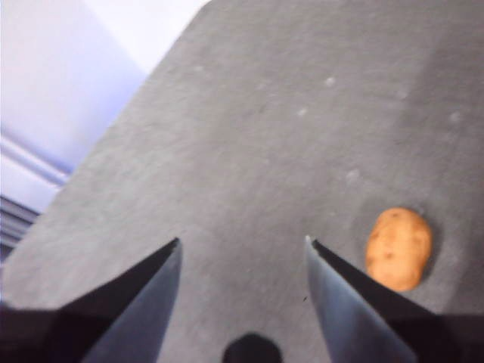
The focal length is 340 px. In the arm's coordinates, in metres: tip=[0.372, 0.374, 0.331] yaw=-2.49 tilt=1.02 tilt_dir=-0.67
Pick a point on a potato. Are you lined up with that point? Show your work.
Potato: pixel (398, 248)
Spot straight below the gripper: (348, 356)
Error right in the picture ≈ 0.071 m
Error up in the picture ≈ 0.089 m
Picture right, in the arm's axes = (cos(yaw), sin(yaw)) = (cos(-2.49), sin(-2.49)) = (-0.795, -0.606)
Picture up, in the arm's axes = (-sin(yaw), cos(yaw)) = (0.606, -0.795)
Move = error right * picture right + error up * picture up = 0.071 * (-0.795, -0.606) + 0.089 * (0.606, -0.795) = (-0.003, -0.114) m
Goal = tip + move = (0.372, 0.374) + (-0.003, -0.114) = (0.369, 0.260) m
Length of the move = sqrt((-0.003)^2 + (-0.114)^2) = 0.114 m
Lined up (within 0.02 m)? 0.114 >= 0.02, so no
